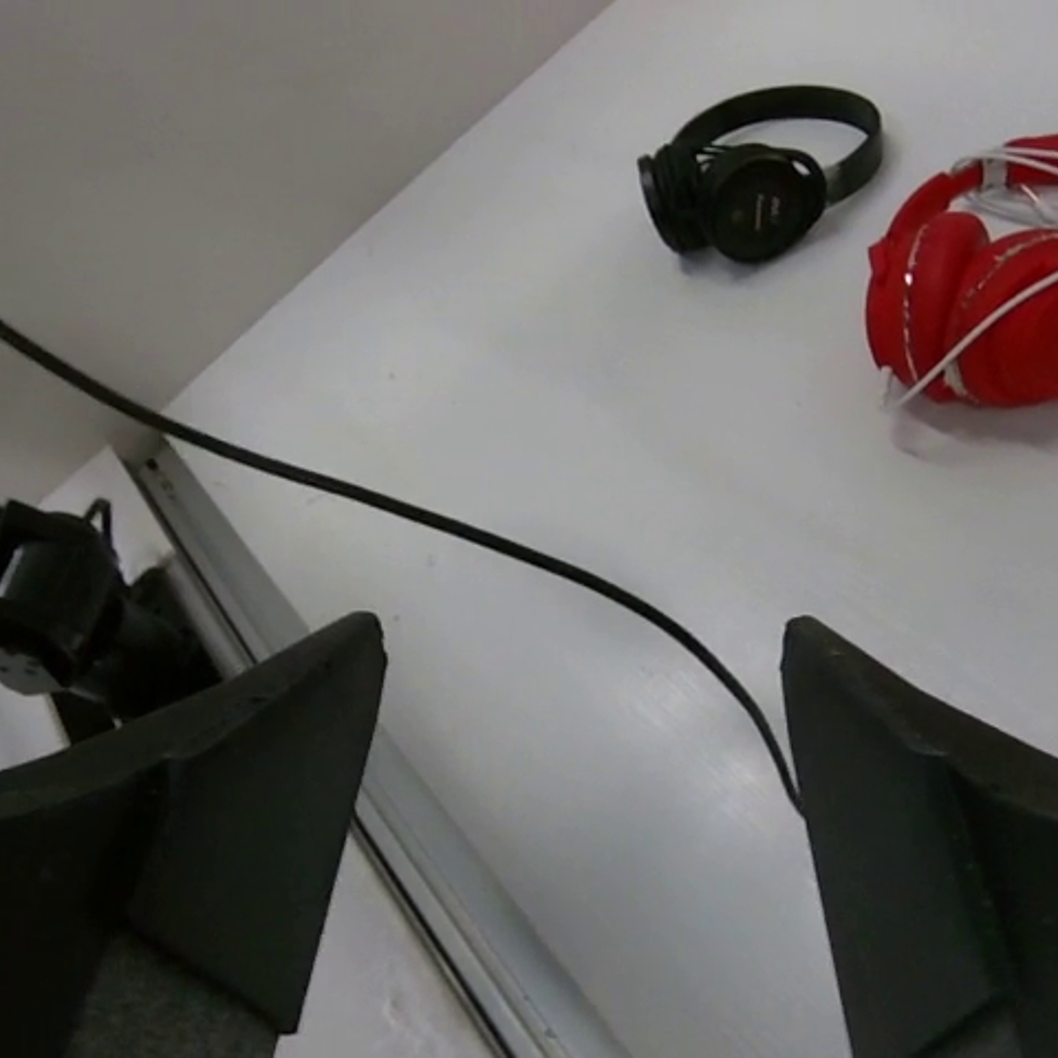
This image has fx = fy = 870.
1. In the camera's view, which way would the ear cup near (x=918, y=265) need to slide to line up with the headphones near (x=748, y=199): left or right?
Left.
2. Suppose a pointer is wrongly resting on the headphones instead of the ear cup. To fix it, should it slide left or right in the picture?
Right.
